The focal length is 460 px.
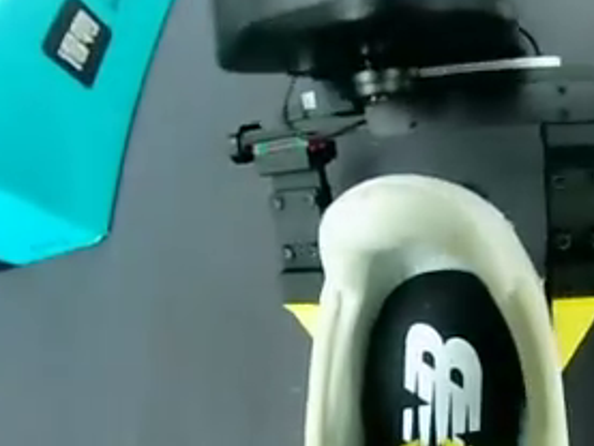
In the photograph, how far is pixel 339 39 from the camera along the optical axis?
8.0 cm

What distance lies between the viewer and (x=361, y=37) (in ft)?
0.26

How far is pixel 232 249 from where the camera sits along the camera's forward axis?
254mm

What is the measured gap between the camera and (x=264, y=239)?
0.810ft

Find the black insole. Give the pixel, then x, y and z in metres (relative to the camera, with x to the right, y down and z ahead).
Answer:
(449, 369), at (0.052, 0.051, 0.145)

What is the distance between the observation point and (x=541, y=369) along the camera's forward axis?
0.321 ft

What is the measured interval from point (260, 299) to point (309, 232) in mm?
78

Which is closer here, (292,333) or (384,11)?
(384,11)

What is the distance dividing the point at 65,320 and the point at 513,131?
0.32m

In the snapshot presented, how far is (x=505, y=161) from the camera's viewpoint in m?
0.20

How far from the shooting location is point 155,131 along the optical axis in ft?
1.05

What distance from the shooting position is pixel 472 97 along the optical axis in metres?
0.12

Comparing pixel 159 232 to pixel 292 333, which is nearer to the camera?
pixel 292 333

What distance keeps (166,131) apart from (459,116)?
0.24m

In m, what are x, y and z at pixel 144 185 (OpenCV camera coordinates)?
(-0.108, -0.028, 0.305)

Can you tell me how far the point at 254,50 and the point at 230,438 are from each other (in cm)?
19.9

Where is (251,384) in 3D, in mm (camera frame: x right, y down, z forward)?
(-26, 81, 223)

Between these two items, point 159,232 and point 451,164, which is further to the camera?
point 159,232
